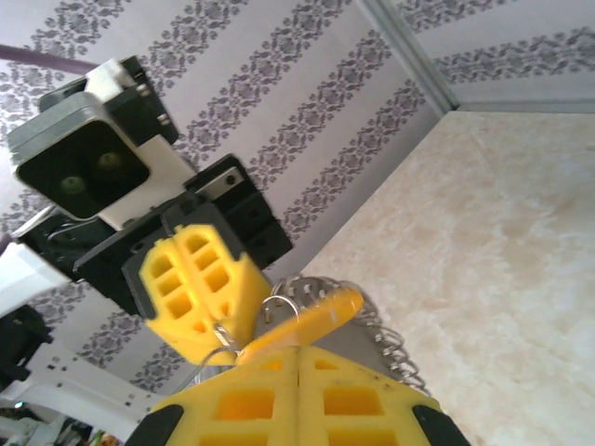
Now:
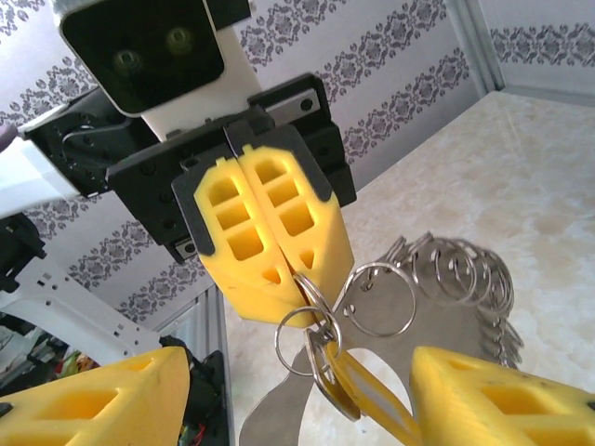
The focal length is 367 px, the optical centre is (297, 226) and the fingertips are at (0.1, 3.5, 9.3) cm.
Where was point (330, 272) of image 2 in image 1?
[244, 316]
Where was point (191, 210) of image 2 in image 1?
[138, 285]
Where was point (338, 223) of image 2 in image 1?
[249, 275]
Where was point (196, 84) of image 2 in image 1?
[136, 187]
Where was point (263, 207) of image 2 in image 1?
[191, 273]
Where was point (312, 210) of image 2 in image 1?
[229, 268]
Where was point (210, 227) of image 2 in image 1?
[152, 296]
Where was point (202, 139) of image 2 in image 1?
[147, 225]
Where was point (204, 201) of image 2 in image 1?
[147, 276]
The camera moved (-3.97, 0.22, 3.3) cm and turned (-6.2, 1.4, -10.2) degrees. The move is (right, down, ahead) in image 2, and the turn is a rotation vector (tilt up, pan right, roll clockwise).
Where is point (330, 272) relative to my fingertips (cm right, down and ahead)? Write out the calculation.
Same point in image 1: (244, 316)
Lens distortion: small
Without the rotation = (244, 316) rotated by (6.2, -1.4, 10.2) degrees = (225, 264)
Parallax in x = 225 − 330 = -105 px
Pixels from centre = 225 − 297 = -72 px
Depth = (focal length × move right − pixels from centre × move ahead) / parallax = (367 × (-3.97) − (-72) × 3.3) / (-105) = (-1456.99 − (-237.6)) / (-105) = -1219.39 / (-105) = 11.6 cm
Right of the camera = (x − centre x) × depth / focal length = (330 − 297) × 11.6 / 367 = 1.0 cm
Down from the camera = (y − centre y) × depth / focal length = (272 − 226) × 11.6 / 367 = 1.5 cm
From the fingertips = (right, down, depth) − fingertips = (1.0, 1.5, 11.6) − (0.1, 3.5, 9.3) = (0.9, -2.0, 2.3) cm
Between the fingers? no
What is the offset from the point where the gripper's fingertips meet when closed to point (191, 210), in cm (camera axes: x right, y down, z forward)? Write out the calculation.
Same point in image 1: (138, 285)
Lens distortion: small
Without the rotation = (138, 285) rotated by (6.2, -1.4, 10.2) degrees = (124, 216)
Parallax in x = 124 − 191 = -67 px
Pixels from centre = 124 − 297 = -173 px
Depth = (focal length × move right − pixels from centre × move ahead) / parallax = (367 × (-3.97) − (-173) × 3.3) / (-67) = (-1456.99 − (-570.9)) / (-67) = -886.09 / (-67) = 13.2 cm
Right of the camera = (x − centre x) × depth / focal length = (191 − 297) × 13.2 / 367 = -3.8 cm
Down from the camera = (y − centre y) × depth / focal length = (210 − 226) × 13.2 / 367 = -0.6 cm
From the fingertips = (right, down, depth) − fingertips = (-3.8, -0.6, 13.2) − (0.1, 3.5, 9.3) = (-3.9, -4.1, 3.9) cm
Between the fingers? no
